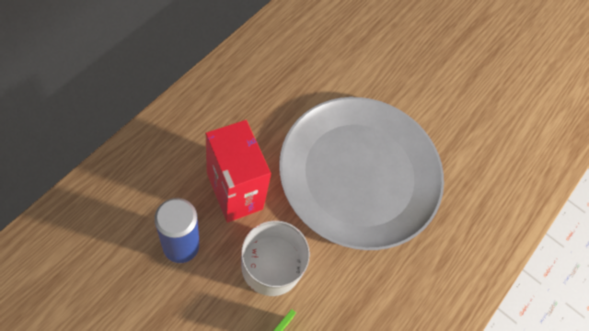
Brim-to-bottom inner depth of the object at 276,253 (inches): 2.6
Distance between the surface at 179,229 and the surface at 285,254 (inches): 7.8
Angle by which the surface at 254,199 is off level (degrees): 90
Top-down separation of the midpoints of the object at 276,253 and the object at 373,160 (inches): 8.3
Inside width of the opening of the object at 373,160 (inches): 10.2
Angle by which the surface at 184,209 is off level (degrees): 2
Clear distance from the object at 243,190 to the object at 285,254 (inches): 1.6
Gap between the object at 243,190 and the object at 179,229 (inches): 2.0
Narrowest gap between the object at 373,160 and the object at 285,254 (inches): 1.3
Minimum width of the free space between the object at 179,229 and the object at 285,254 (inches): 2.5
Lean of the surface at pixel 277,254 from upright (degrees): 90
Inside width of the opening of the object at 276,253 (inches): 3.6
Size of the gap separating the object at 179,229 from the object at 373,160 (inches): 5.8
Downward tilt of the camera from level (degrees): 64
